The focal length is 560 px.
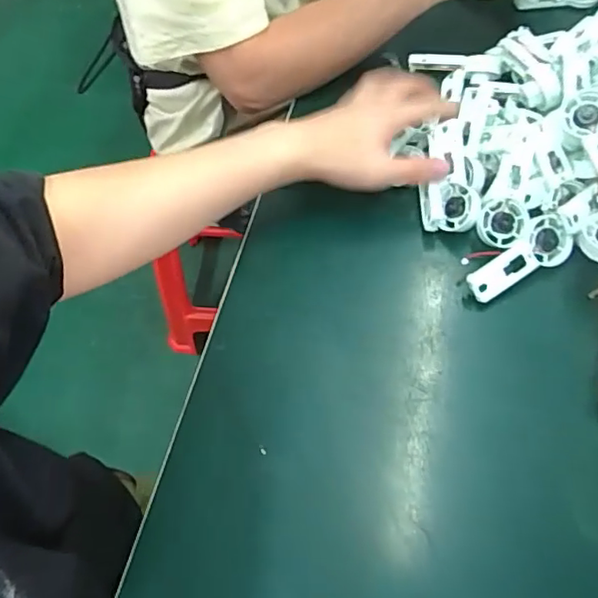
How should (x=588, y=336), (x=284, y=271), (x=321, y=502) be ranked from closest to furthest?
(x=321, y=502), (x=588, y=336), (x=284, y=271)

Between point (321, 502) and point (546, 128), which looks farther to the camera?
point (546, 128)

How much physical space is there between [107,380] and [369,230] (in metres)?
1.00

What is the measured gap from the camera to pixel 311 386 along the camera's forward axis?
41.7 centimetres

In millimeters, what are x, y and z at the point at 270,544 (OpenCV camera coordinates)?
(-19, 163, 369)

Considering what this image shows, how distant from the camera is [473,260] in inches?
17.53

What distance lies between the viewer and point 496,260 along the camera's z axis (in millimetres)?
437

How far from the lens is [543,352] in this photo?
42.6 cm

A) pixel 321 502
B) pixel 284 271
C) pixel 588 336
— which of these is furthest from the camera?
pixel 284 271

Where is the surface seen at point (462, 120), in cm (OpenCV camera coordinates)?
(13.9, -15.2, 47.3)

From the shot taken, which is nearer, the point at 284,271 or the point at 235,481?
the point at 235,481

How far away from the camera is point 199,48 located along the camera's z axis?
53.5 cm

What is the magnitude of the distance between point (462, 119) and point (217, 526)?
1.234 feet

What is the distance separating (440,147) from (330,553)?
0.34m

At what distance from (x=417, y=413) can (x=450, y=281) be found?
121 mm

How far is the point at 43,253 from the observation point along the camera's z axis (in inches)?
14.24

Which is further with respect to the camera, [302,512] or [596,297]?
[596,297]

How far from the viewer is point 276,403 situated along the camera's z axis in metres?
0.41

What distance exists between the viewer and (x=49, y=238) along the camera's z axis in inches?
14.31

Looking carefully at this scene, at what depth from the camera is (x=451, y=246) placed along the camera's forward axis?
0.48 metres

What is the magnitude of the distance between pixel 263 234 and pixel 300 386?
15.6 centimetres

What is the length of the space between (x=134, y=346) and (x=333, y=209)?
998 mm

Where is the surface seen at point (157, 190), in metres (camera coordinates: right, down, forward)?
(-0.107, -0.082, 0.420)
